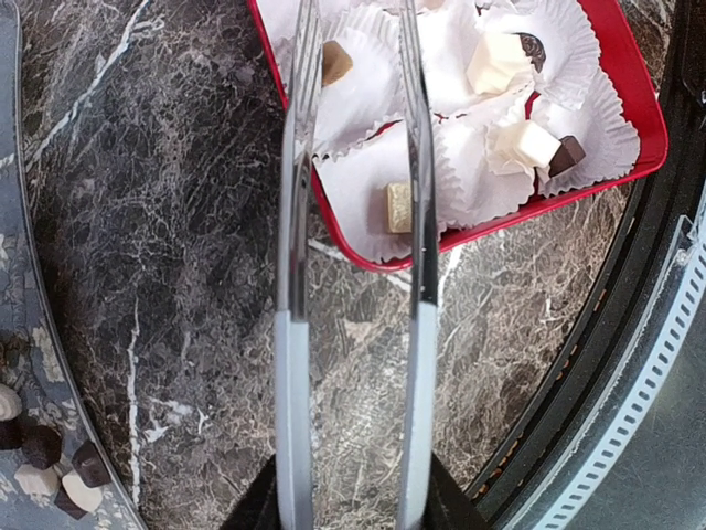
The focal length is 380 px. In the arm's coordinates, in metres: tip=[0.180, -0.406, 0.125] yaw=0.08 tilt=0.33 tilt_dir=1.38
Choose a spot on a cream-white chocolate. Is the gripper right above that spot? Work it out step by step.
Cream-white chocolate: pixel (499, 60)
Going straight down, the gripper lands at: (331, 347)
Offset right in the image ≈ 0.081 m
Offset up in the image ≈ 0.145 m
Image right, in the arm's axes = (cos(yaw), sin(yaw)) = (cos(0.08), sin(0.08)) = (0.997, 0.080)
Image up, in the arm's axes = (-sin(yaw), cos(yaw)) = (-0.080, 0.997)
Move = offset right * image right + offset up * image up = 0.081 * (0.997, 0.080) + 0.145 * (-0.080, 0.997) = (0.069, 0.151) m
Goal = tip + move = (0.180, -0.406) + (0.069, 0.151) = (0.249, -0.255) m
Length of the move = sqrt(0.069^2 + 0.151^2) = 0.166 m
Lined up (within 0.02 m)? 0.166 >= 0.02, so no
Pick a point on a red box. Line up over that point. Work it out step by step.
Red box: pixel (621, 57)
Going straight down, the gripper lands at: (331, 347)
Offset right in the image ≈ 0.157 m
Offset up in the image ≈ 0.158 m
Image right, in the arm's axes = (cos(yaw), sin(yaw)) = (cos(0.08), sin(0.08)) = (0.997, 0.080)
Image up, in the arm's axes = (-sin(yaw), cos(yaw)) = (-0.080, 0.997)
Move = offset right * image right + offset up * image up = 0.157 * (0.997, 0.080) + 0.158 * (-0.080, 0.997) = (0.144, 0.170) m
Goal = tip + move = (0.180, -0.406) + (0.144, 0.170) = (0.324, -0.236) m
Length of the move = sqrt(0.144^2 + 0.170^2) = 0.223 m
Lined up before the move (within 0.02 m)? 0.223 >= 0.02, so no
